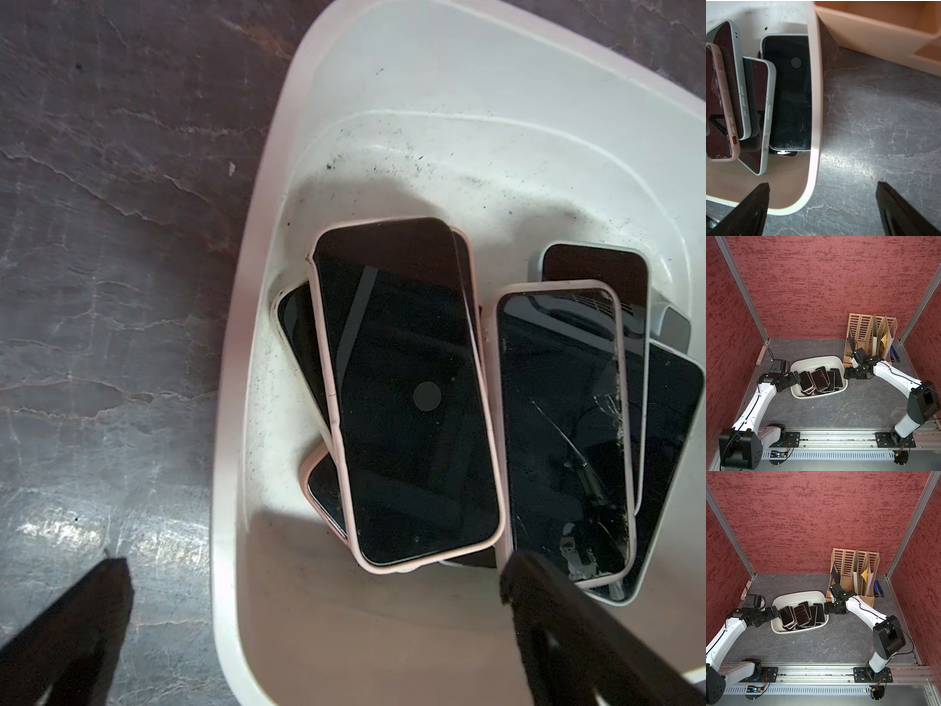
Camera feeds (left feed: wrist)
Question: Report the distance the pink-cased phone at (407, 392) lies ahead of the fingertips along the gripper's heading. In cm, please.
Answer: 9.4 cm

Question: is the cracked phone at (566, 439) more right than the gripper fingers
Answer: yes

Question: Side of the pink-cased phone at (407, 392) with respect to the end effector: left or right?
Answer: right

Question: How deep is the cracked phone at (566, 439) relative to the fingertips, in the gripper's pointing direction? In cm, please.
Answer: 10.5 cm

